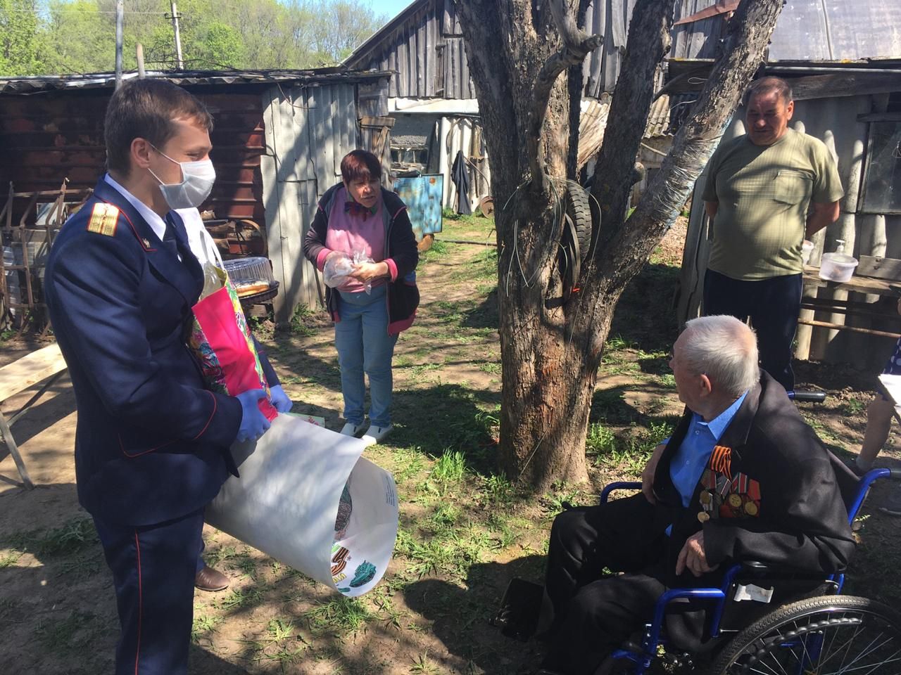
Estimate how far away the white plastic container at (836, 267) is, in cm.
480.5
